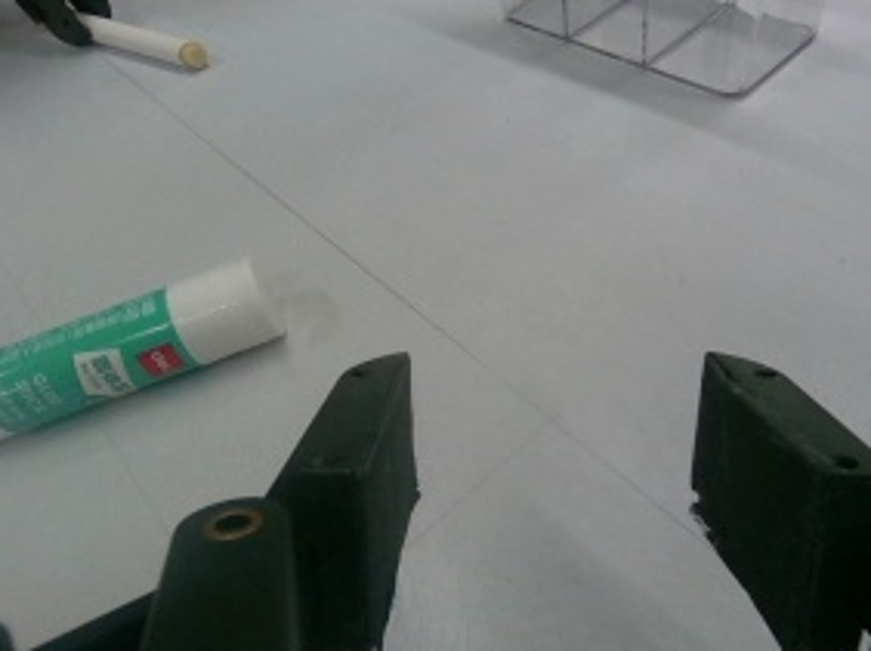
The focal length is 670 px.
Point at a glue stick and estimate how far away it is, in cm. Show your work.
Position in the image: (13, 390)
Opposite edges: (84, 319), (113, 397)
Size in the image = √((113 − 84)² + (397 − 319)²) = 83 px
Real size ≈ 2.3 cm
Depth = focal length × real size ÷ size in the image = 670 × 2.3 ÷ 83 = 18.6 cm
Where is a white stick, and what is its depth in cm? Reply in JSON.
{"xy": [122, 38], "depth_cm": 34.0}
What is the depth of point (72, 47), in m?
0.360
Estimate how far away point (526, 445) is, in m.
0.173
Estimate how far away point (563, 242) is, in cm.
21.6
